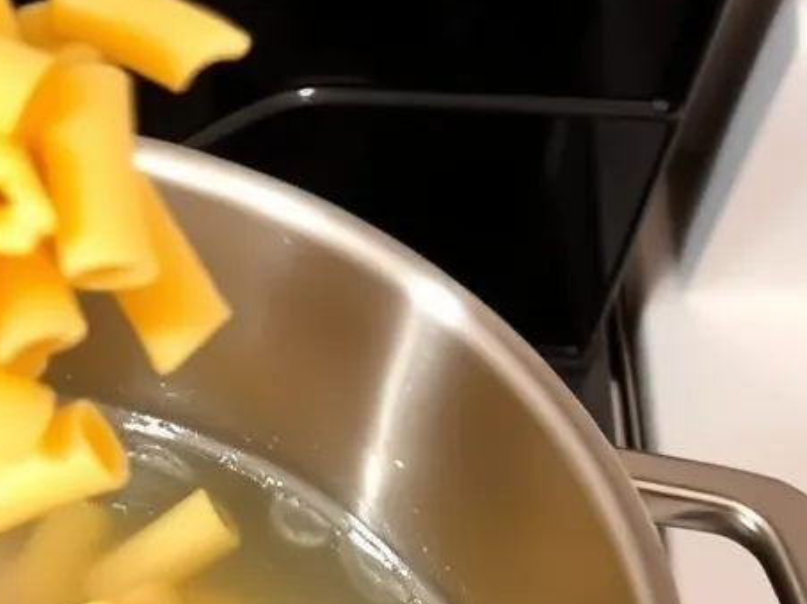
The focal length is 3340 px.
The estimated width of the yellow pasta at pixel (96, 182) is 15 mm.
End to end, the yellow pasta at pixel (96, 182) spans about 38 mm.
